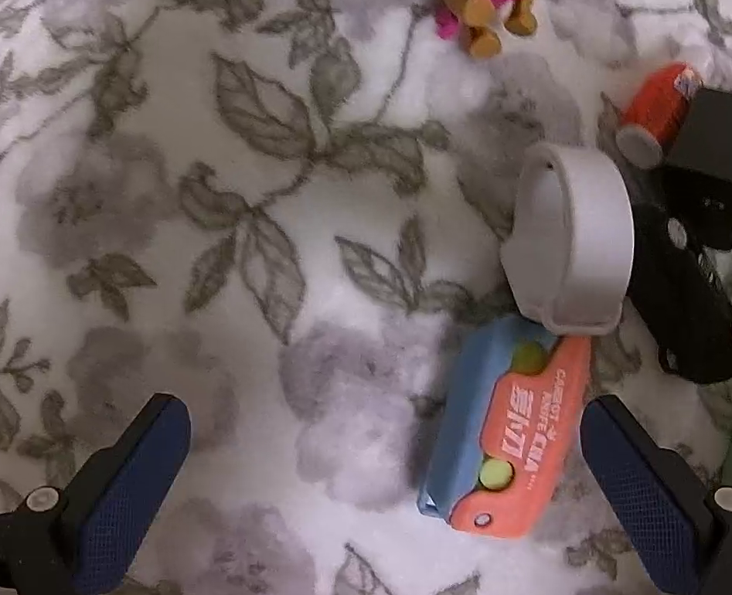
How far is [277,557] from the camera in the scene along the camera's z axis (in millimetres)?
147

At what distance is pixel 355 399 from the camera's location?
0.153m

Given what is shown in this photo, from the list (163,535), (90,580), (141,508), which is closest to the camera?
(90,580)

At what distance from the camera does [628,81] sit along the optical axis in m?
0.165

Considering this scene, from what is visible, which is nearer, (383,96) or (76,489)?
(76,489)

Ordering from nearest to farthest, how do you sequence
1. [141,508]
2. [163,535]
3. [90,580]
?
[90,580], [141,508], [163,535]

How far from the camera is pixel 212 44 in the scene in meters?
0.162

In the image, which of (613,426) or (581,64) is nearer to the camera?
(613,426)

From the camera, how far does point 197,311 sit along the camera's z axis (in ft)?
0.505

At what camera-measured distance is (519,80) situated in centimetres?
16.3

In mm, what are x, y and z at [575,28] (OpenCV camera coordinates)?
(90, -114, 166)

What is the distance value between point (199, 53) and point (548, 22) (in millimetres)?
145

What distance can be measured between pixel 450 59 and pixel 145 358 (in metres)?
0.157

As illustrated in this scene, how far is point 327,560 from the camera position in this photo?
0.148 m

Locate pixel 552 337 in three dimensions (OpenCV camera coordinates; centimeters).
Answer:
(5.7, 1.3, 13.7)

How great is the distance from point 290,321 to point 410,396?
0.152ft

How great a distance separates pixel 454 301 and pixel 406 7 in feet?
0.391

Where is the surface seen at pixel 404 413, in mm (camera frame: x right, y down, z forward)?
(13, 38, 153)

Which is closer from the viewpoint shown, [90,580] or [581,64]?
[90,580]

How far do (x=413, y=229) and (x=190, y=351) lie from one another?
0.086 m

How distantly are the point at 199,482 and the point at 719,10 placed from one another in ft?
1.092

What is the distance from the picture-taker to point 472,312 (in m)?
0.156

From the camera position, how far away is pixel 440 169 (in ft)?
0.524
